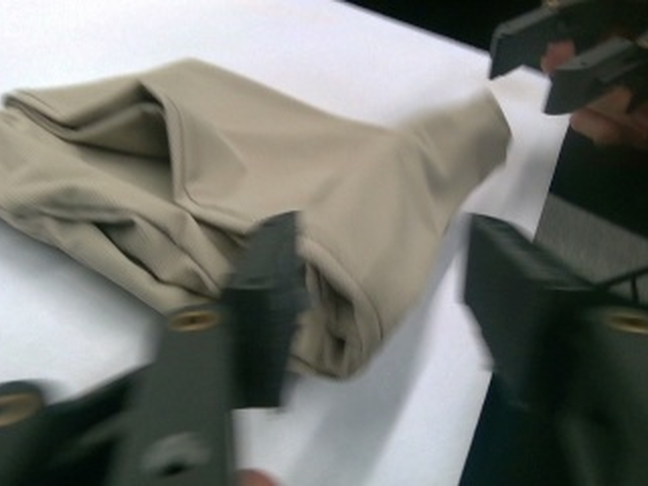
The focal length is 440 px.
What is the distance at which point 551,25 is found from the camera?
0.230 meters

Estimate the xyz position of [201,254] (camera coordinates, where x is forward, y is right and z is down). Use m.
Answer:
(0.163, -0.045, 0.004)

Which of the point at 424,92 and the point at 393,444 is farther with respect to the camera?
the point at 424,92

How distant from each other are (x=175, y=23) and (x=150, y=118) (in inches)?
9.10

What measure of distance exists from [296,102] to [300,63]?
9.1 cm

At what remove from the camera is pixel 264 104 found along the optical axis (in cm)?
30.0

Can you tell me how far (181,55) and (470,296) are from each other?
32.6 centimetres

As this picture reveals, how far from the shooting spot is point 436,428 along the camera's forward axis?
6.23 inches

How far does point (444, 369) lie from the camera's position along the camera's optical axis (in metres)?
0.179

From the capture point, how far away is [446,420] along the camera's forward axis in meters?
0.161

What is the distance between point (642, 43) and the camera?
20.1 centimetres

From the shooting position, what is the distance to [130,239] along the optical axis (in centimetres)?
16.1

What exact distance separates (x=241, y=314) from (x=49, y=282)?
0.129m

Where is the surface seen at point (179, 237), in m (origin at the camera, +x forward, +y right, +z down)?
(0.158, -0.051, -0.002)

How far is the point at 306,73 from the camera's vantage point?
0.369m

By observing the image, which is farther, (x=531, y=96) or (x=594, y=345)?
(x=531, y=96)

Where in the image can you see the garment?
(211, 173)

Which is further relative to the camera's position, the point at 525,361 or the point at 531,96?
the point at 531,96
